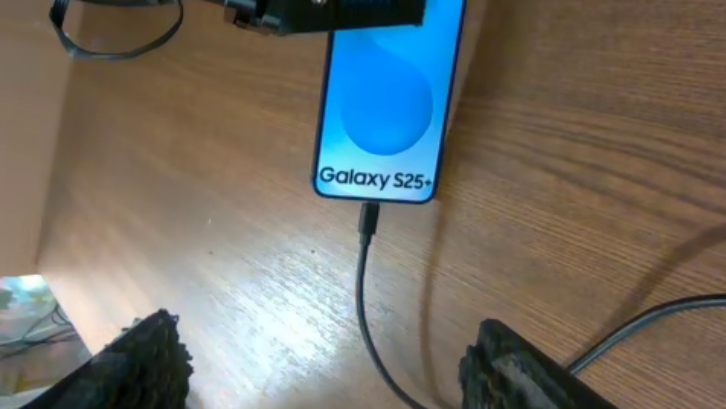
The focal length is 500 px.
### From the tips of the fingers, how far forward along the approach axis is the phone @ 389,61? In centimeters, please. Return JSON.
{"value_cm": 19.1}

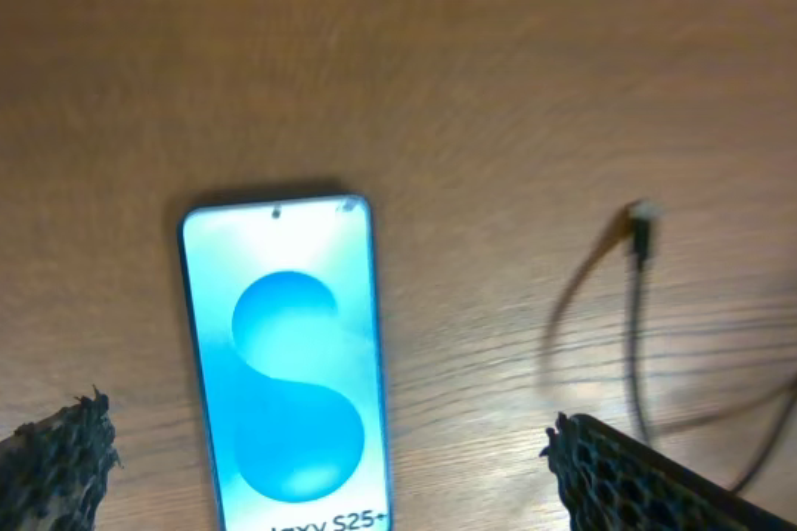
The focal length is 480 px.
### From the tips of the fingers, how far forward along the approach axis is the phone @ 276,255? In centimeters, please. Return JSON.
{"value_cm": 9.9}

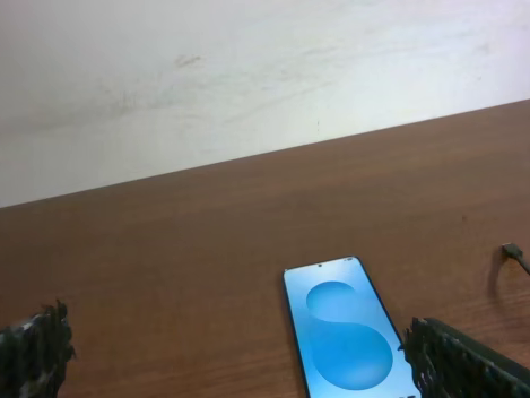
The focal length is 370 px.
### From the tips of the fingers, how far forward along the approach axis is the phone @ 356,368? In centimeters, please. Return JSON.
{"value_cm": 11.0}

